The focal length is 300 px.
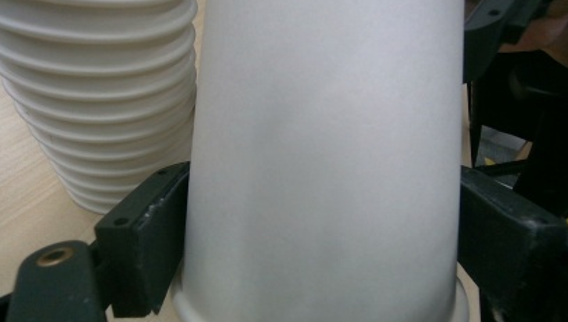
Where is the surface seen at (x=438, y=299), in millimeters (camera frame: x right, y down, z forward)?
(34, 30, 65)

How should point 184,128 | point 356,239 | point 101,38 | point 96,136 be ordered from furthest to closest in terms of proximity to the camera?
point 184,128 > point 96,136 > point 101,38 > point 356,239

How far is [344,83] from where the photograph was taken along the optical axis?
0.189ft

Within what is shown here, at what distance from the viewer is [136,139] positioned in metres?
0.147

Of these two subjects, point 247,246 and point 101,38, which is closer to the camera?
point 247,246

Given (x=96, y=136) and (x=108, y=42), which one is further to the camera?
(x=96, y=136)

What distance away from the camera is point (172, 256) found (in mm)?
78

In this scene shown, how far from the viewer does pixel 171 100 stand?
15.0 centimetres

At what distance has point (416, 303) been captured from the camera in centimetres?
6.3

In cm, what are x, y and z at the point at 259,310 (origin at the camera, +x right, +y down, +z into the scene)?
(-0.5, 3.2, 6.5)

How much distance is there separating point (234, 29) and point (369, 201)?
0.045 m

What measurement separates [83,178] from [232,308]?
13.4 cm

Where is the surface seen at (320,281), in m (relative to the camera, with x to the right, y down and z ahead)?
(0.007, 0.024, 0.061)

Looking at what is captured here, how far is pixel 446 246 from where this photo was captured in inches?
2.61

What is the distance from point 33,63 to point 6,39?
11 mm

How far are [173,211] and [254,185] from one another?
0.094 feet

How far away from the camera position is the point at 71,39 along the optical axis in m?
0.105

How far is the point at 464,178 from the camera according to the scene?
0.075 metres

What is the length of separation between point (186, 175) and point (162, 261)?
0.080 ft

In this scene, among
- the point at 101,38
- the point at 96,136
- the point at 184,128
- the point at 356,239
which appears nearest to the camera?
the point at 356,239

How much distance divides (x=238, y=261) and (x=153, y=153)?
11.5 centimetres

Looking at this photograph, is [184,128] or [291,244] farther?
[184,128]

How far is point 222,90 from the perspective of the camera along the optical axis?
0.067 metres
